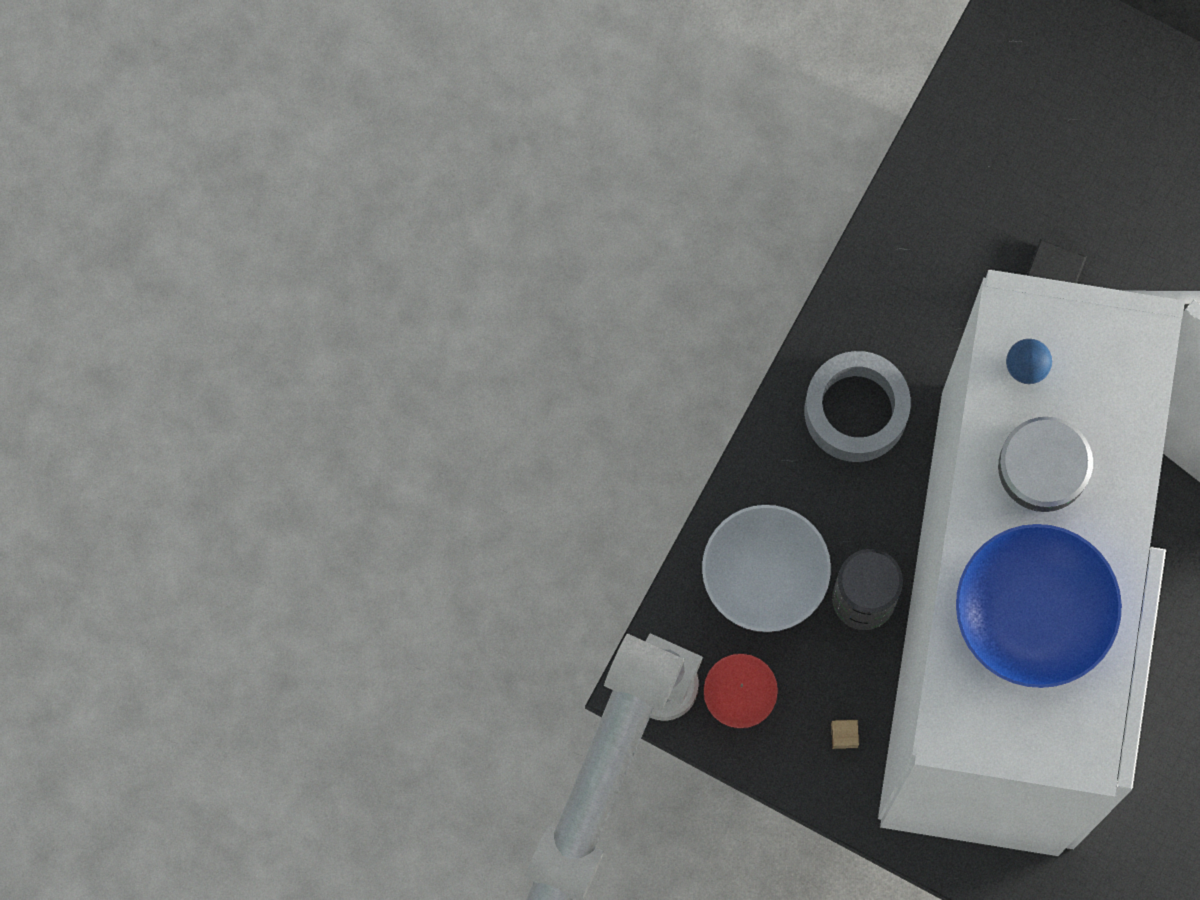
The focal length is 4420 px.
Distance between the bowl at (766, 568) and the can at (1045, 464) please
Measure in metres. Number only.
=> 0.60
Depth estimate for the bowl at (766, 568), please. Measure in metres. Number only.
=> 4.62
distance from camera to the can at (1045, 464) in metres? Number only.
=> 4.08
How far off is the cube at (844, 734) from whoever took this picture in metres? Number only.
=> 4.56
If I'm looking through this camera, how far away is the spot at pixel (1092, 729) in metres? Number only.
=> 4.06
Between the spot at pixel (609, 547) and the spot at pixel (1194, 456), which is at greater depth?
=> spot at pixel (609, 547)
